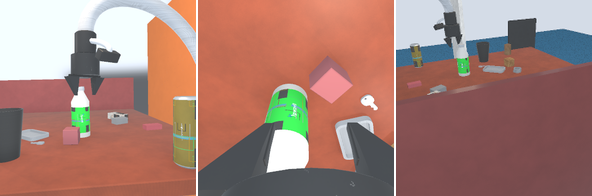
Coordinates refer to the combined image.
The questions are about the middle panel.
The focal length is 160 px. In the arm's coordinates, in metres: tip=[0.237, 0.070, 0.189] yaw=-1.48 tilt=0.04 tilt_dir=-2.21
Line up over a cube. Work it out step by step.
Cube: at (330, 80)
Where the gripper would land: (307, 55)
Error right in the image ≈ 0.028 m
Error up in the image ≈ -0.018 m
Image right, in the arm's axes = (cos(yaw), sin(yaw)) = (cos(-1.48), sin(-1.48)) = (0.091, -0.996)
Image up, in the arm's axes = (-sin(yaw), cos(yaw)) = (0.996, 0.091)
Move = error right × image right + error up × image up = 0.028 × (0.091, -0.996) + (-0.018) × (0.996, 0.091) = (-0.015, -0.030) m
Goal = tip + move = (0.237, 0.070) + (-0.015, -0.030) = (0.222, 0.040) m
Distance to move = √((-0.015)² + (-0.030)²) = 0.034 m
Lined up already (within 0.02 m)? 0.034 ≥ 0.02, so no
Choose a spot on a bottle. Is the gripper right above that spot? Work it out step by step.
Bottle: at (289, 128)
Where the gripper would land: (307, 55)
Error right in the image ≈ -0.024 m
Error up in the image ≈ -0.049 m
Image right, in the arm's axes = (cos(yaw), sin(yaw)) = (cos(-1.48), sin(-1.48)) = (0.091, -0.996)
Image up, in the arm's axes = (-sin(yaw), cos(yaw)) = (0.996, 0.091)
Move = error right × image right + error up × image up = -0.024 × (0.091, -0.996) + (-0.049) × (0.996, 0.091) = (-0.051, 0.019) m
Goal = tip + move = (0.237, 0.070) + (-0.051, 0.019) = (0.186, 0.089) m
Distance to move = √((-0.051)² + 0.019²) = 0.054 m
Lined up (within 0.02 m)? 0.054 ≥ 0.02, so no
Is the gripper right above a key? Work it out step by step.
Key: at (368, 101)
Where the gripper would land: (307, 55)
Error right in the image ≈ 0.105 m
Error up in the image ≈ -0.086 m
Image right, in the arm's axes = (cos(yaw), sin(yaw)) = (cos(-1.48), sin(-1.48)) = (0.091, -0.996)
Image up, in the arm's axes = (-sin(yaw), cos(yaw)) = (0.996, 0.091)
Move = error right × image right + error up × image up = 0.105 × (0.091, -0.996) + (-0.086) × (0.996, 0.091) = (-0.076, -0.112) m
Goal = tip + move = (0.237, 0.070) + (-0.076, -0.112) = (0.161, -0.042) m
Distance to move = √((-0.076)² + (-0.112)²) = 0.135 m
Lined up (within 0.02 m)? 0.135 ≥ 0.02, so no
